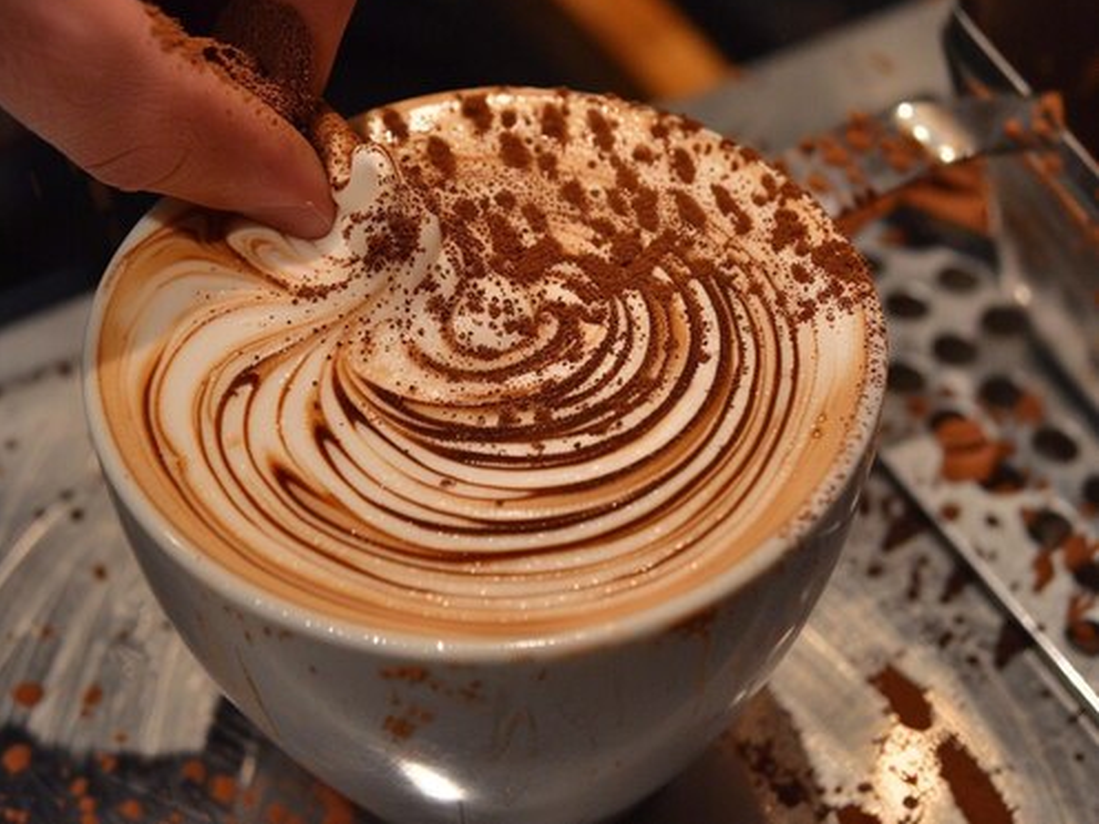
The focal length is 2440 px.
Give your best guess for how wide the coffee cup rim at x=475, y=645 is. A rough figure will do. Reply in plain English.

About 3 in.

